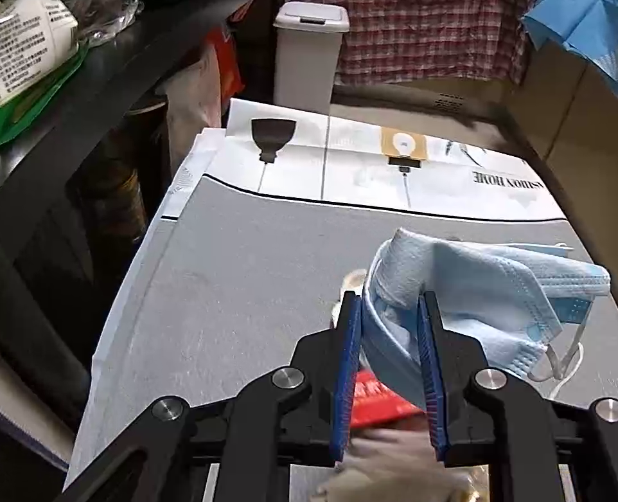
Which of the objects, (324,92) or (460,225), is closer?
(460,225)

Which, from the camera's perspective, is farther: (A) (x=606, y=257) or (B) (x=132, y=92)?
(A) (x=606, y=257)

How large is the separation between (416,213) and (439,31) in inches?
37.10

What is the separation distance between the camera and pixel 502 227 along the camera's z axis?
15.85 inches

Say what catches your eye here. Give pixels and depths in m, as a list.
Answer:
- grey table [237, 300]: 0.313 m
- crumpled blue face mask [481, 294]: 0.124 m

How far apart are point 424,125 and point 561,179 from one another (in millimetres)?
509

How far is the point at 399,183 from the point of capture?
1.457ft

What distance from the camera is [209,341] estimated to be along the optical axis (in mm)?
284

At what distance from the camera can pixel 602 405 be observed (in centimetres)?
6.0

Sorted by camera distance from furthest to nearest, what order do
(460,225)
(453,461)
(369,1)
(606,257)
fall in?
(369,1)
(606,257)
(460,225)
(453,461)

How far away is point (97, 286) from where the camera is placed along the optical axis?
49.7cm

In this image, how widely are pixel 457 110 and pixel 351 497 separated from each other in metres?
1.382

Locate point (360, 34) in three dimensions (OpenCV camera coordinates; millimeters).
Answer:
(135, -660, 1077)

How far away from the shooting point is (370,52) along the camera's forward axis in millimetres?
1115

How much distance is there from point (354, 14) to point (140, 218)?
3.005ft

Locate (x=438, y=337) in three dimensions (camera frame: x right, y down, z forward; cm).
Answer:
(3.2, 2.3, 9.5)

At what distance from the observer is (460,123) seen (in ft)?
4.191

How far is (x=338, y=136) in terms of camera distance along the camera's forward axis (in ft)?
1.506
